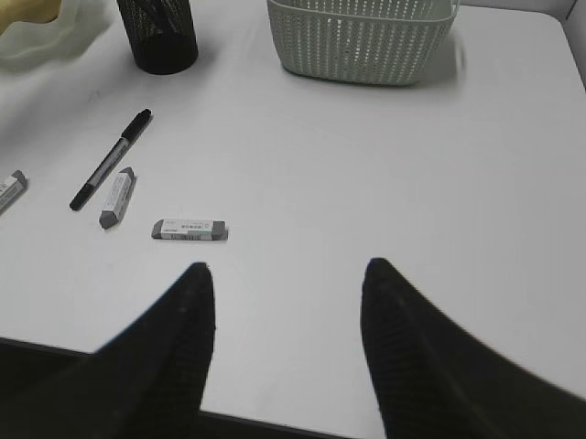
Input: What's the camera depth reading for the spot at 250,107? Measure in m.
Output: 0.482
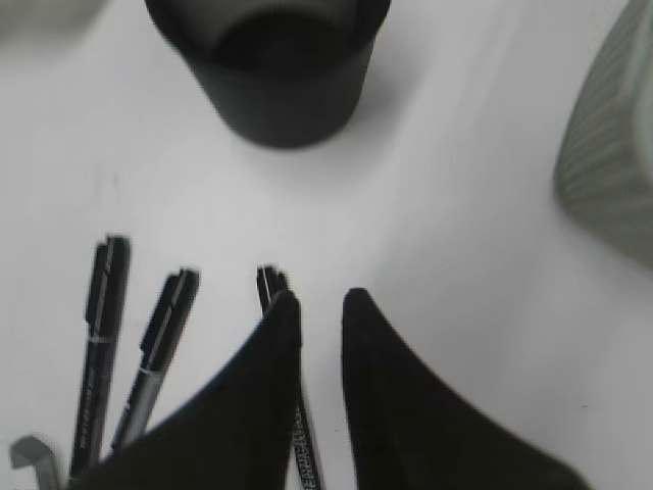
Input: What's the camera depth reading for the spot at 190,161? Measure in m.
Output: 0.207
